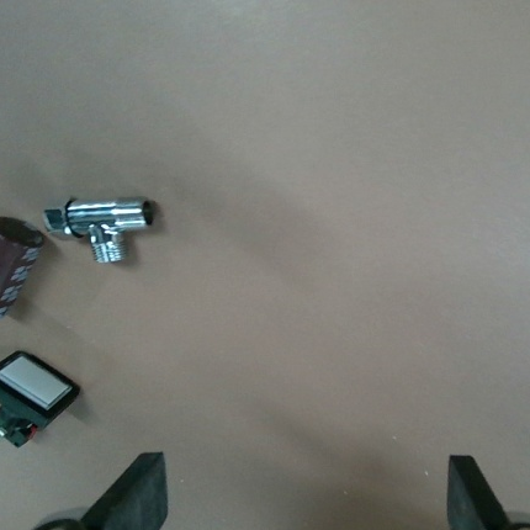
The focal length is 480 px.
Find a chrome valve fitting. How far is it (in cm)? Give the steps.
Pixel: (104, 222)
Endpoints: (48, 231), (137, 229)
Span in pixels = √((137 − 48)² + (231 − 229)²) = 89 px
Real span ≈ 5.0 cm
Depth = focal length × real span / span in pixels = 480 × 5.0 / 89 = 27.0 cm
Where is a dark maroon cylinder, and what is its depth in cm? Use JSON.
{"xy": [0, 269], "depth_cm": 28.4}
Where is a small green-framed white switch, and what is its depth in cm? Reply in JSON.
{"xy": [26, 395], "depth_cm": 30.3}
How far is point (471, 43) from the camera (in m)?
0.253
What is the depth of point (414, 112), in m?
0.265
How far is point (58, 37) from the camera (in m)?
0.267
